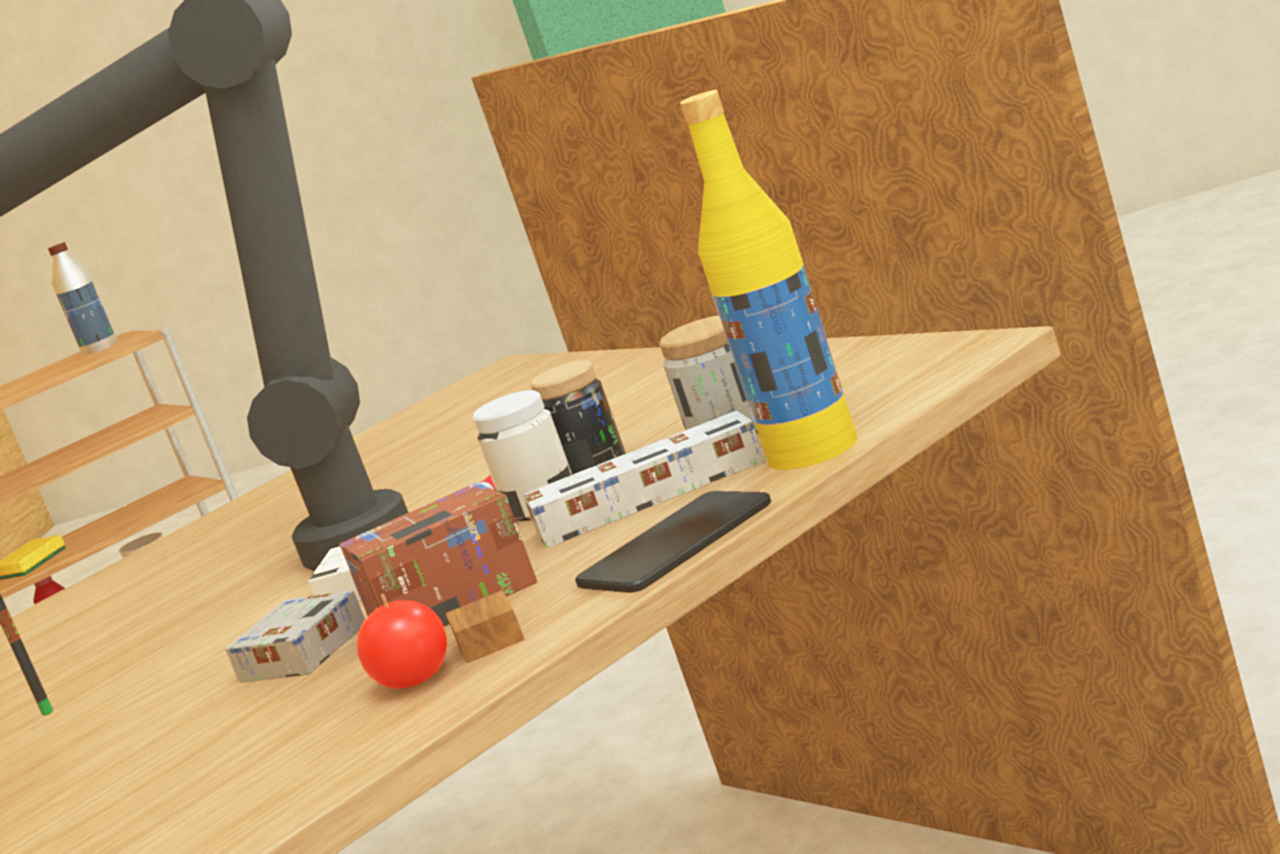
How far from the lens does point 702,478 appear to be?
1.567 meters

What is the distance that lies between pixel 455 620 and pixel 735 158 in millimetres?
418

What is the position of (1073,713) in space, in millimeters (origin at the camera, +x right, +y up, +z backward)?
(451, -298, -1996)

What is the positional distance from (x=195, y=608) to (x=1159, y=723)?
946 mm

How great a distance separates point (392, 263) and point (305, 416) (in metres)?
3.319

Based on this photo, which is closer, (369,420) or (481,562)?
(481,562)

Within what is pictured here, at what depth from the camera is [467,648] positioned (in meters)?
1.363

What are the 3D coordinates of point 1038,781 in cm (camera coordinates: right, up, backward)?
(43.1, -38.4, -207.9)

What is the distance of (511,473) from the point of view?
161.8cm

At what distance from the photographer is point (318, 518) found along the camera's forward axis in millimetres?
1697

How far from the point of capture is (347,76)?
4.786 m

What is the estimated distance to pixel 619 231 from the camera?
2.193 metres

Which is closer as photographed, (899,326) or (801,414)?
(801,414)

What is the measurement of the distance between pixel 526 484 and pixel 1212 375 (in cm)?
208.6

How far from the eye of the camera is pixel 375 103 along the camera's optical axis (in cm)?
479.9

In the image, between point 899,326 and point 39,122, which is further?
point 899,326

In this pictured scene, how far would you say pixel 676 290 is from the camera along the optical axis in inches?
85.23
